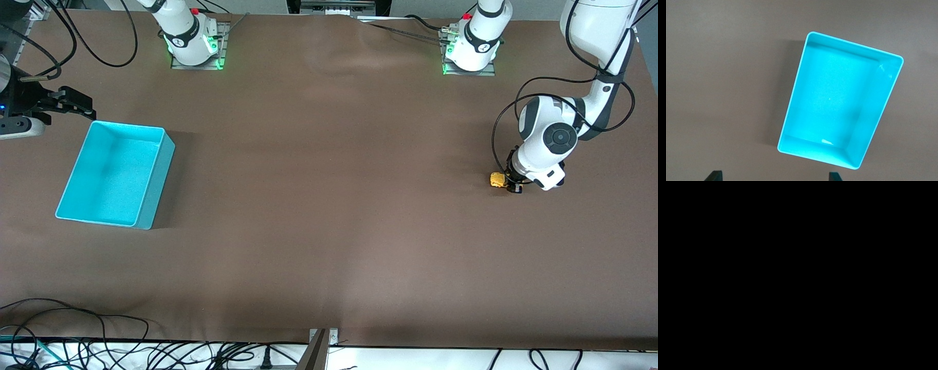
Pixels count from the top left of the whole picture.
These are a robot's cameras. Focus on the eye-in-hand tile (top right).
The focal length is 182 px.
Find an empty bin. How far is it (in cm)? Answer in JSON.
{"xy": [797, 100], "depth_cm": 56.0}
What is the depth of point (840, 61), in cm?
52.5
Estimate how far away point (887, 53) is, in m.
0.411
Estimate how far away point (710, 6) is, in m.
0.488
